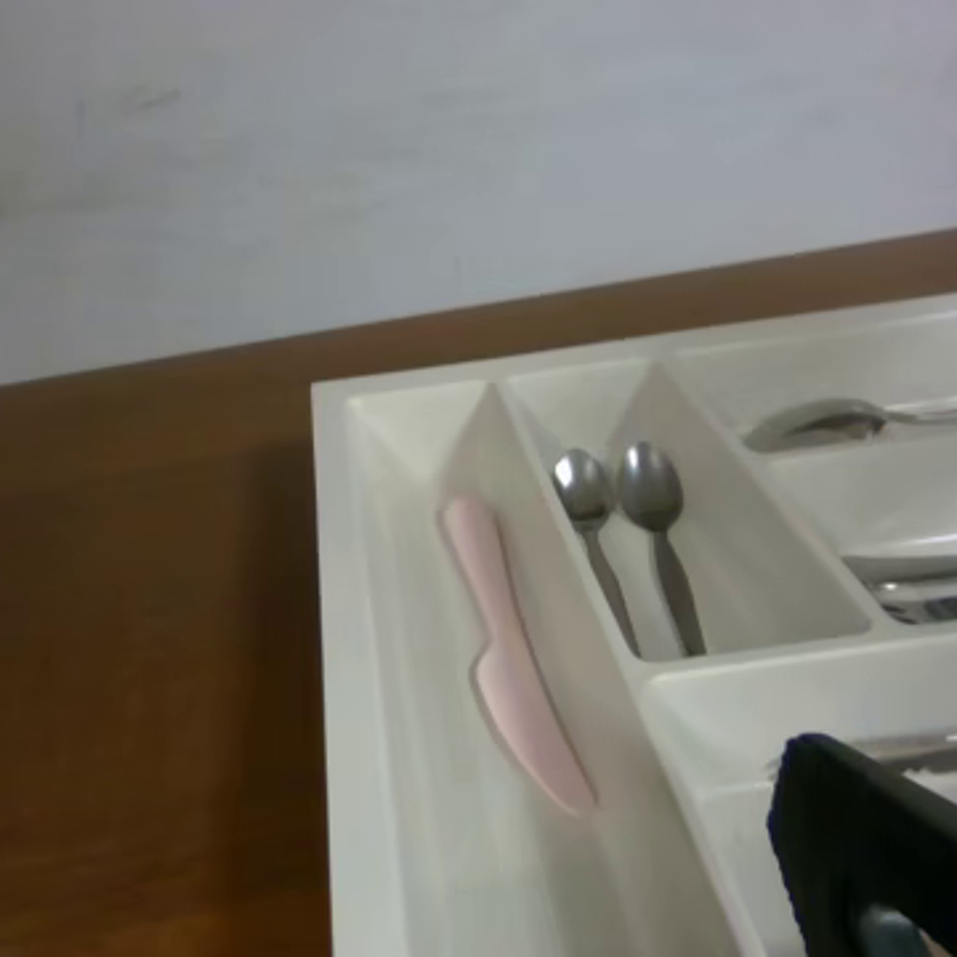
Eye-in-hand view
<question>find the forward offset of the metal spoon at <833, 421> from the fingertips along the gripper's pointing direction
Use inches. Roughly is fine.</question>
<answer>around 13 in</answer>
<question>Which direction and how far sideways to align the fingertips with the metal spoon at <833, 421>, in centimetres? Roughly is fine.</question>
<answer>right: 23 cm</answer>
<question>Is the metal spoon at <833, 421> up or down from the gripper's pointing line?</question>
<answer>down</answer>
